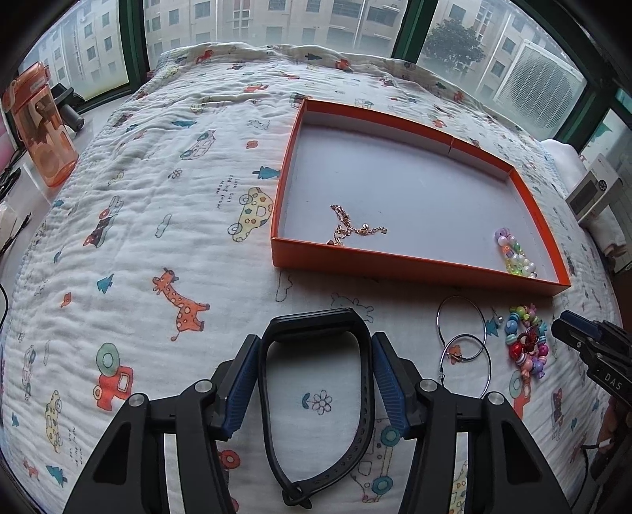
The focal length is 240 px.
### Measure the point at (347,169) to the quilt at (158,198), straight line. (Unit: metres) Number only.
0.17

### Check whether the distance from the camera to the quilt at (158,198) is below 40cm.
Yep

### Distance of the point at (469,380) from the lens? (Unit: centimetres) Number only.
13

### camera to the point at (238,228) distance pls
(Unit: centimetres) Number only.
16

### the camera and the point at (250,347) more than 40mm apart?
Yep

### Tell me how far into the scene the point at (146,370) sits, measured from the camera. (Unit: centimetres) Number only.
11

